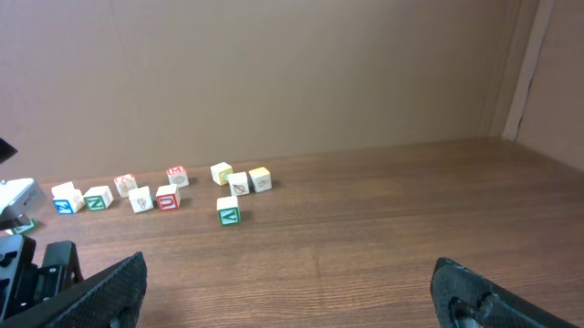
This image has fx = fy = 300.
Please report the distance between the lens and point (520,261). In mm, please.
Judging by eye, point (520,261) is 336 millimetres from the camera.
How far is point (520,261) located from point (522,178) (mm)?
Taking depth into account, point (520,261) and point (522,178) are 227 millimetres apart.
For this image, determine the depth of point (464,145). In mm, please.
The distance between the camera and point (464,145) comes out to 637 millimetres.
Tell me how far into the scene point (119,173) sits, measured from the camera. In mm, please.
The estimated depth of point (119,173) from the camera is 624 millimetres.
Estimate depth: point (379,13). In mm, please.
Along the camera's viewing axis, point (379,13) is 538 millimetres out.
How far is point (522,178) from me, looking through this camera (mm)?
The distance between the lens and point (522,178) is 499 millimetres.
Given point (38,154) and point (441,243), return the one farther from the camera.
Between point (38,154) and point (441,243), the one lying at greater depth is point (38,154).
